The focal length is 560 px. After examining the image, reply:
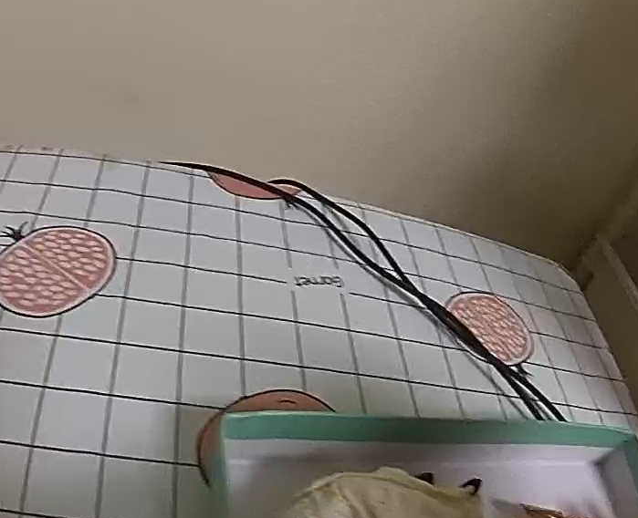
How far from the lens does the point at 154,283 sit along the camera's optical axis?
0.274 meters

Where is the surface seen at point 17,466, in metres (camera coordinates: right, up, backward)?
(-0.113, -0.074, -0.178)

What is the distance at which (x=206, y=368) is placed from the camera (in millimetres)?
244

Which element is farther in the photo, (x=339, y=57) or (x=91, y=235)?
(x=339, y=57)

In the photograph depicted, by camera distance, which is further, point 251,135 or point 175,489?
point 251,135

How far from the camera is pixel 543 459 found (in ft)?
0.846

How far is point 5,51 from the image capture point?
34.9 centimetres

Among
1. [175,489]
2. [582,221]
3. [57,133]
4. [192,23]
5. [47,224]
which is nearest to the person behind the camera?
[175,489]

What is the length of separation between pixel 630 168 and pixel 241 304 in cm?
40.4

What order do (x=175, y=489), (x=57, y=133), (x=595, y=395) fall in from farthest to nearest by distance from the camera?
(x=57, y=133)
(x=595, y=395)
(x=175, y=489)

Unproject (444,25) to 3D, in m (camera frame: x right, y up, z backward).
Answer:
(0.095, 0.176, -0.387)

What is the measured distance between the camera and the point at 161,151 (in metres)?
0.425

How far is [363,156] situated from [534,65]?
0.162 metres

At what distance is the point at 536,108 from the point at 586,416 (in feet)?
0.826

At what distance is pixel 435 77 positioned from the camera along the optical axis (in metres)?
0.413

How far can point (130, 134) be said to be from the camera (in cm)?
41.2

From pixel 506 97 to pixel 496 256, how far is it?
0.134 m

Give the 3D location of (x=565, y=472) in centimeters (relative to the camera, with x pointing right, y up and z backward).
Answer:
(13.4, -10.5, -26.1)

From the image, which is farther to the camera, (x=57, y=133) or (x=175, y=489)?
(x=57, y=133)

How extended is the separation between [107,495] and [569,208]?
470 mm

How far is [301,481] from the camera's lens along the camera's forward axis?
209 mm

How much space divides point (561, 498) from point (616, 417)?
0.350 ft

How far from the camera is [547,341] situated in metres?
0.355
